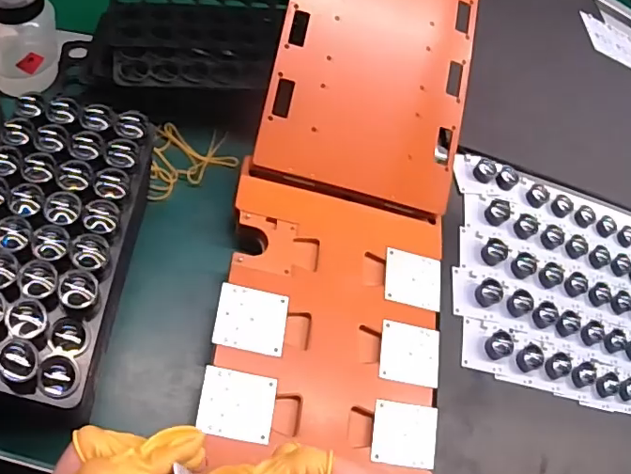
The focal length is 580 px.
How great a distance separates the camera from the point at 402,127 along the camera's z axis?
1.488 feet

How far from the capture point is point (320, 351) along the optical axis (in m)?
0.394

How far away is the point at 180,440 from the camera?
0.220 m

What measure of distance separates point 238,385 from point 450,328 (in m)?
0.195

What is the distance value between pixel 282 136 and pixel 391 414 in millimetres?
217

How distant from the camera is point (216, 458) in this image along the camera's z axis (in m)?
0.333

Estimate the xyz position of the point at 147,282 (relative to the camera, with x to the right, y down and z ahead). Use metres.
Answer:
(-0.125, 0.033, 0.417)

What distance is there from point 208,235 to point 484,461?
28.5cm

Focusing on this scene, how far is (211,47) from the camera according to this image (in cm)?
44.6

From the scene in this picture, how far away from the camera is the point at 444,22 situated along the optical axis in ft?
1.515

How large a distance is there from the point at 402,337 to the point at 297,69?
0.216 meters

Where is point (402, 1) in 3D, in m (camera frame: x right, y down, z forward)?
(0.077, -0.197, 0.454)

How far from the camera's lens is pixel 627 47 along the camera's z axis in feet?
2.625

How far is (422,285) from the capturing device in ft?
1.443

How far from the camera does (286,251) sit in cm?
42.1

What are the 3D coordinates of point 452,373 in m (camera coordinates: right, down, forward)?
(0.113, 0.107, 0.450)
